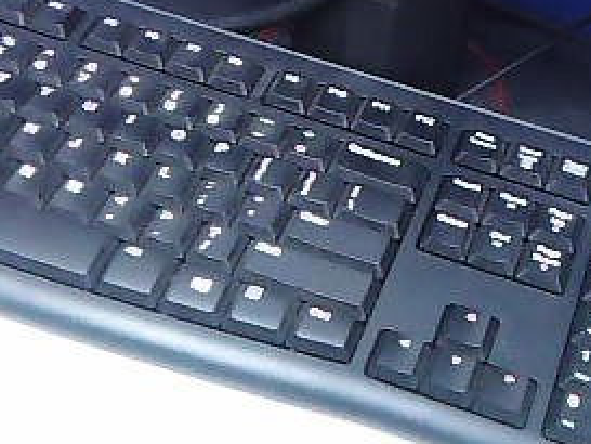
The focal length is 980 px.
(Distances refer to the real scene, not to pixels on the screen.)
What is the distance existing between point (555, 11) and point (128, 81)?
0.723 feet

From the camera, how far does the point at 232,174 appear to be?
15.07 inches

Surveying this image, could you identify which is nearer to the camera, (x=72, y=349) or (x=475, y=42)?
(x=72, y=349)

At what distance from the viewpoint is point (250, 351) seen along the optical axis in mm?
342

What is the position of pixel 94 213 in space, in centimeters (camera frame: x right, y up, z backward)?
(-7.4, 0.3, -37.3)

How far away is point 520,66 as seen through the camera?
46.2 centimetres

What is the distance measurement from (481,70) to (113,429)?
23.4cm

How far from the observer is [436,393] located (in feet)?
1.081

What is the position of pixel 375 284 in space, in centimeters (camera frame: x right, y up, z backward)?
(2.9, -2.3, -35.5)

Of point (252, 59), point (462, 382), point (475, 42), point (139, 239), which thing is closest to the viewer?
point (462, 382)

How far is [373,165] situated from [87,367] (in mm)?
130

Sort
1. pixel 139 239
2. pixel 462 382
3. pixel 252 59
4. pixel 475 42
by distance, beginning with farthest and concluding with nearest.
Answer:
pixel 475 42
pixel 252 59
pixel 139 239
pixel 462 382

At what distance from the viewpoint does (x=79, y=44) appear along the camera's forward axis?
426 millimetres

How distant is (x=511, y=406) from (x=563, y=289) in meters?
0.052

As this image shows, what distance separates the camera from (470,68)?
45.2cm

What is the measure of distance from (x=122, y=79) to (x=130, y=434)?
0.498ft

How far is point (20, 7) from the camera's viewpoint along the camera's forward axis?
437mm

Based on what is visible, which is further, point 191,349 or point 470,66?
point 470,66

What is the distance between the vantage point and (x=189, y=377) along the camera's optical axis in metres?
0.351

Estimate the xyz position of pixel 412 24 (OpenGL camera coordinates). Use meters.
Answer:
(0.049, 0.083, -0.412)

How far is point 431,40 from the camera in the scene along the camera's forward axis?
419mm

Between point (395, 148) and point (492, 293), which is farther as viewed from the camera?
point (395, 148)
